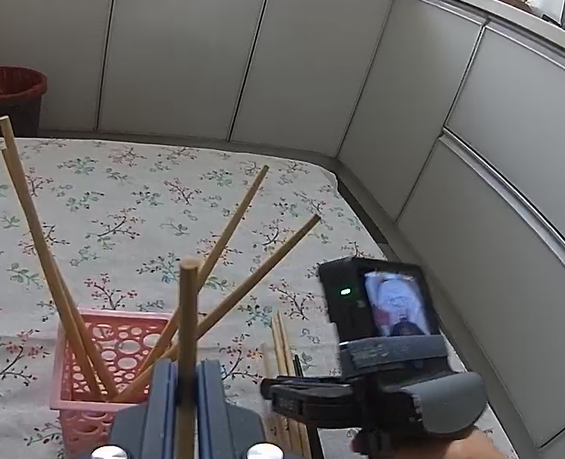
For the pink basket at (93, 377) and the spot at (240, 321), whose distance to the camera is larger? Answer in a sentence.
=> As for the pink basket at (93, 377) and the spot at (240, 321), the farther away is the spot at (240, 321).
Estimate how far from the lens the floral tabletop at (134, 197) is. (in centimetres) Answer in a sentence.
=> The floral tabletop at (134, 197) has a depth from the camera of 51.9 cm.
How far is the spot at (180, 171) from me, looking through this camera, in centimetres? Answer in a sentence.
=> Looking through the camera, the spot at (180, 171) is about 60.0 cm away.
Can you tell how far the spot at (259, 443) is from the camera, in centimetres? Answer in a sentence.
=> Seen from the camera, the spot at (259, 443) lies at a depth of 8.7 cm.
